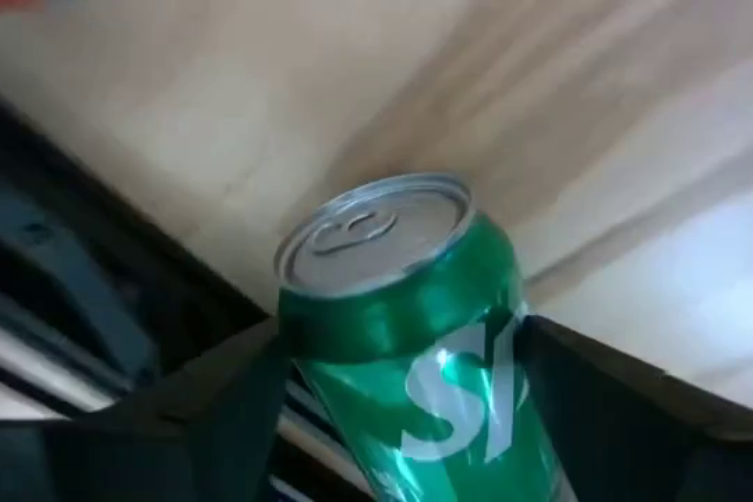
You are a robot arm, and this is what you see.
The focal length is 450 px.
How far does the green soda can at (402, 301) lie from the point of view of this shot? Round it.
9 centimeters
